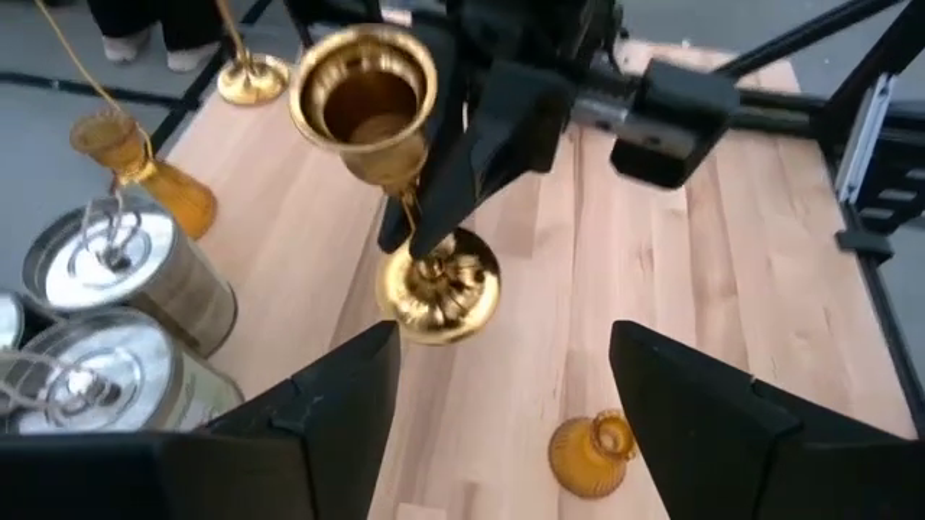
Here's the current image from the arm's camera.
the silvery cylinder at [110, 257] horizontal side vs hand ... left
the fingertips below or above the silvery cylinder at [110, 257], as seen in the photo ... below
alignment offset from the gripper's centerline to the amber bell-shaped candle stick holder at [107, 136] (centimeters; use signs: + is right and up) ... [-24.6, 3.1]
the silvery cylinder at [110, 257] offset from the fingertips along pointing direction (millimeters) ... 136
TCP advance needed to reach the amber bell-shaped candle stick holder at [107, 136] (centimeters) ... 21.6
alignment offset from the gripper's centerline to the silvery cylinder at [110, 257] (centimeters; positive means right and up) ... [-20.0, -2.5]
